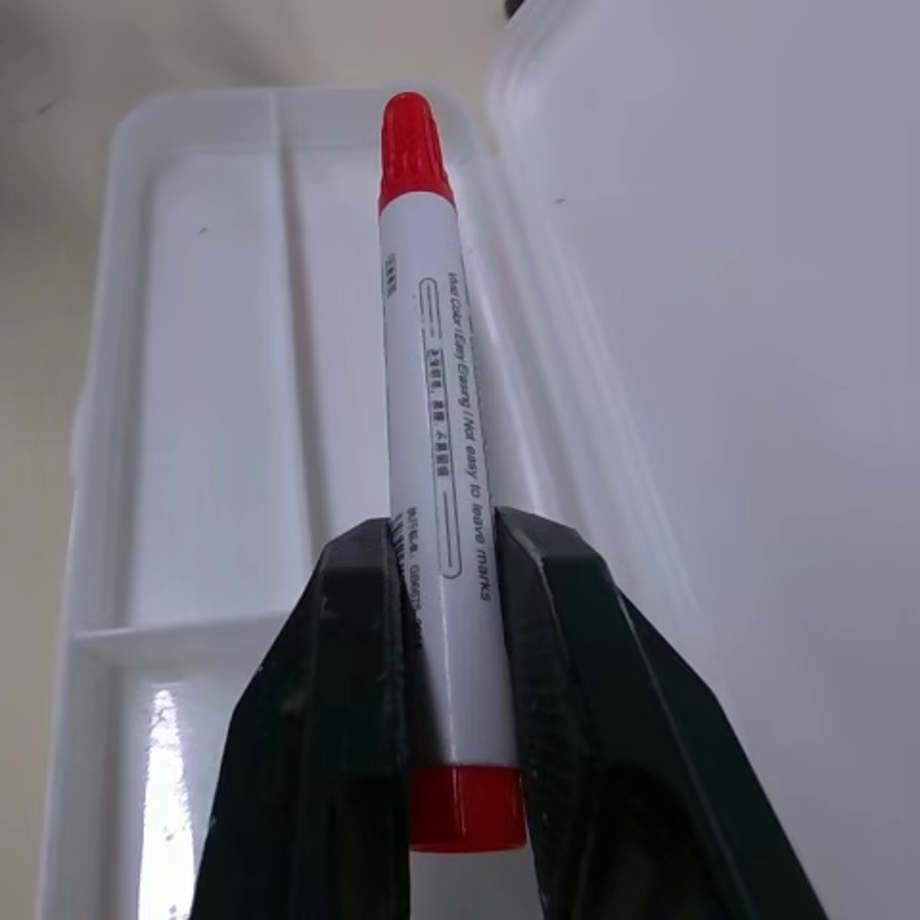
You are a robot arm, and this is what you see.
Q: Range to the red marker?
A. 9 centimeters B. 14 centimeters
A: A
